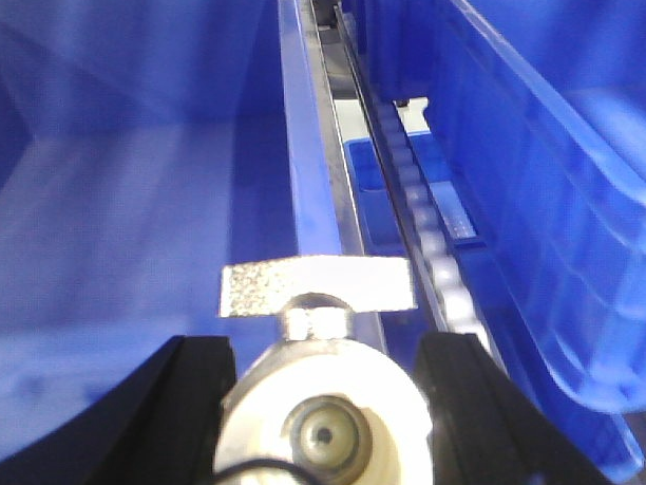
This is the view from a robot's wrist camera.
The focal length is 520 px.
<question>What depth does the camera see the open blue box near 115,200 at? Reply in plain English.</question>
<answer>The estimated depth of the open blue box near 115,200 from the camera is 523 mm.</answer>
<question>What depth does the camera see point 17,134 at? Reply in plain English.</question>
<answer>The estimated depth of point 17,134 from the camera is 580 mm.</answer>
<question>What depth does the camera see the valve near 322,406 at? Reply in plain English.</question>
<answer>The estimated depth of the valve near 322,406 from the camera is 98 mm.</answer>
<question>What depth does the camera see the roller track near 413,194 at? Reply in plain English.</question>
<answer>The estimated depth of the roller track near 413,194 from the camera is 532 mm.</answer>
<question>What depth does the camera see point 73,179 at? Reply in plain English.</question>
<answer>The estimated depth of point 73,179 from the camera is 550 mm.</answer>
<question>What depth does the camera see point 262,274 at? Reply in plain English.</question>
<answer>The estimated depth of point 262,274 from the camera is 113 mm.</answer>
